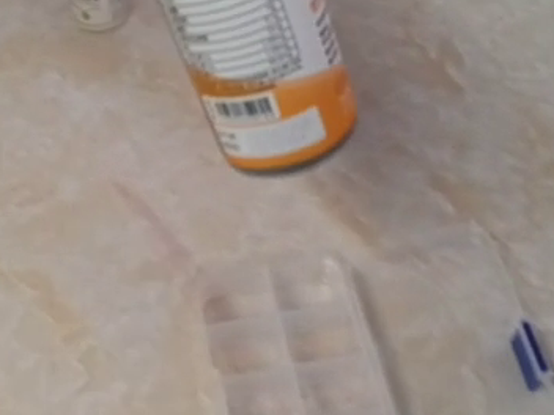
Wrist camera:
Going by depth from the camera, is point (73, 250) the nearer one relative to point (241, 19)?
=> No
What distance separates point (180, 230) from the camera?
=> Around 38cm
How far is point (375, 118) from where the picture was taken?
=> Around 43cm
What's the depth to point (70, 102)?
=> Around 43cm
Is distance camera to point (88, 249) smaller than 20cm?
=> No
